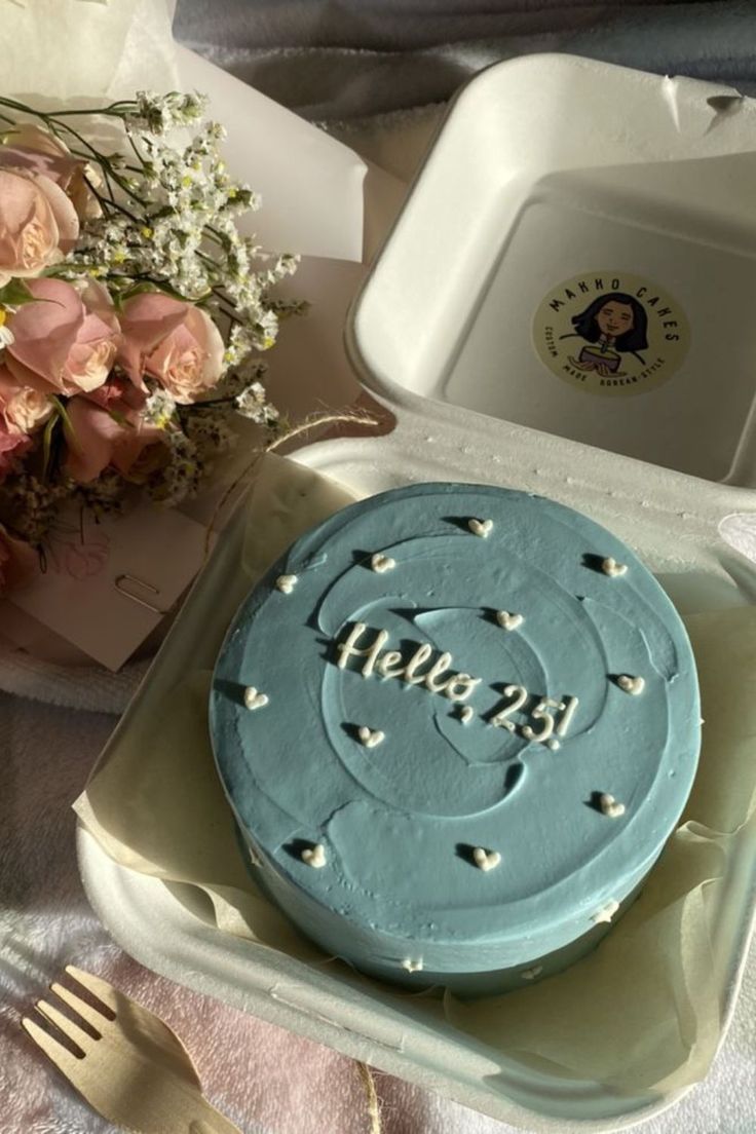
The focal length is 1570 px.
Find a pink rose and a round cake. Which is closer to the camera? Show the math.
Pink rose: pixel (171, 345), depth ≈ 37.7 cm
Round cake: pixel (456, 732), depth ≈ 33.1 cm
Depths: 33.1 < 37.7
Closer to the camera: round cake
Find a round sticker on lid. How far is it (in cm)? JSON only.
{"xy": [611, 333], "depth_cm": 45.4}
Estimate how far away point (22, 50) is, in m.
0.402
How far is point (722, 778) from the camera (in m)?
0.352
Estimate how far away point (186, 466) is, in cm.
40.7
